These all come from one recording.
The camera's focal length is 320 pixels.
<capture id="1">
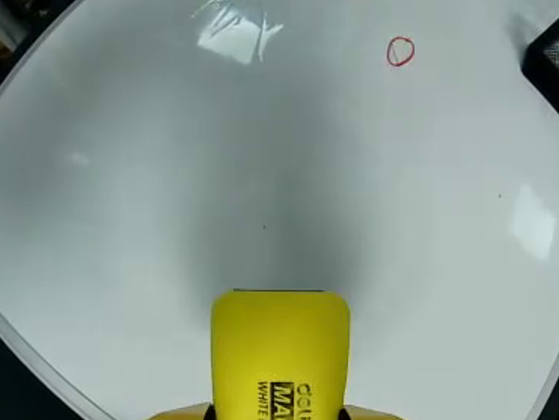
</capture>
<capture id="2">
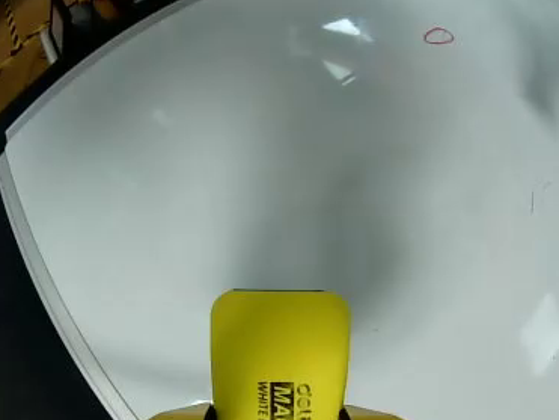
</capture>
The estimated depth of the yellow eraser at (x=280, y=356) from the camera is 0.099 m.
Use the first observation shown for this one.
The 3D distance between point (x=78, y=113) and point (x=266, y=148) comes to 0.148 m.
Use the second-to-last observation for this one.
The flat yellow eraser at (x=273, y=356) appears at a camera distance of 0.100 m.
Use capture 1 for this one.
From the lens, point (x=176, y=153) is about 0.195 m away.
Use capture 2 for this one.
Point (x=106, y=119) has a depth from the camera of 0.206 m.
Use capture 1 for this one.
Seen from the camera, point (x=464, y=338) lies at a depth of 0.176 m.
